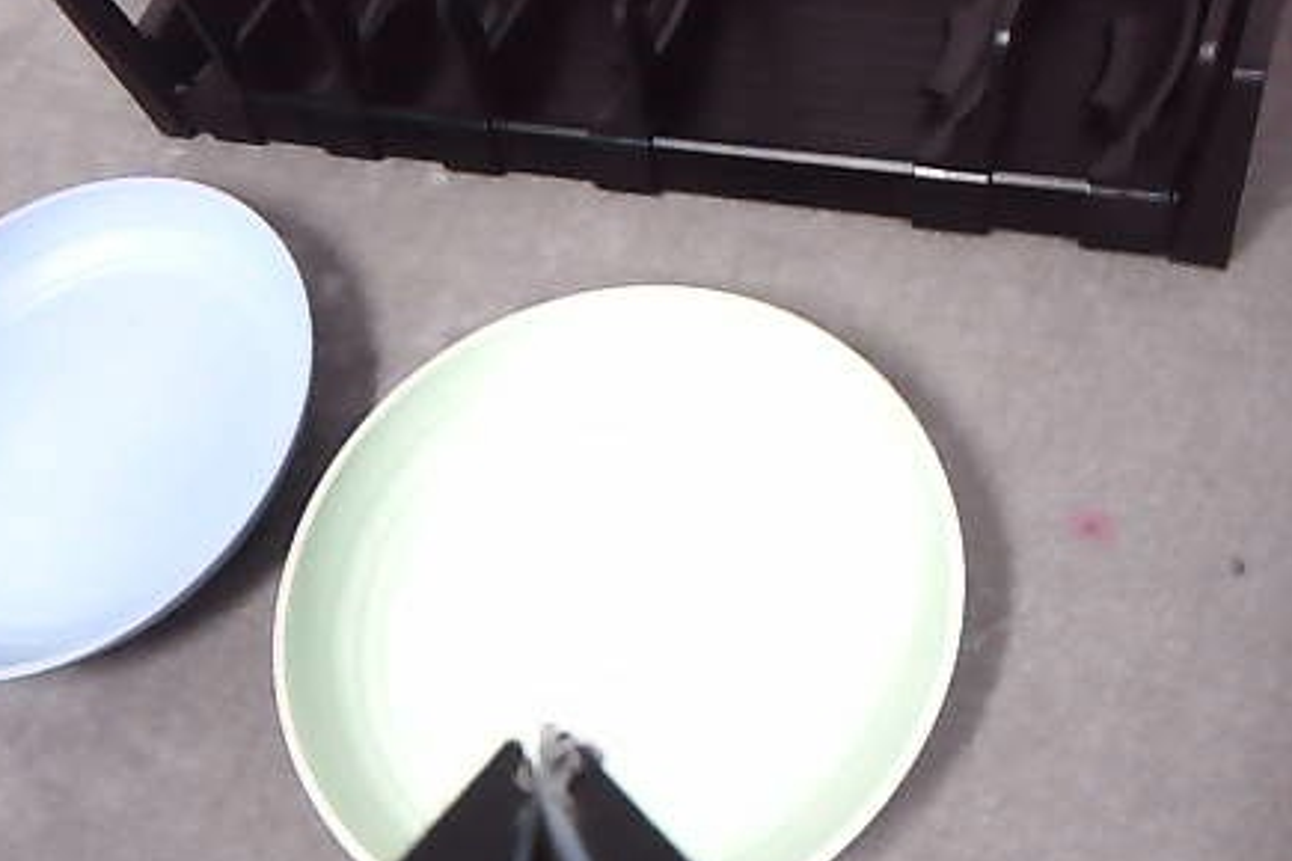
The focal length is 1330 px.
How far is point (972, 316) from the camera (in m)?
0.408
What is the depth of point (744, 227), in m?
0.447
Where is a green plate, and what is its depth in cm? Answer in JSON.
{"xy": [646, 524], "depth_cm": 41.0}
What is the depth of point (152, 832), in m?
0.414
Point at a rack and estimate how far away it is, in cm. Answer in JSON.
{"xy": [1043, 69], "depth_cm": 42.5}
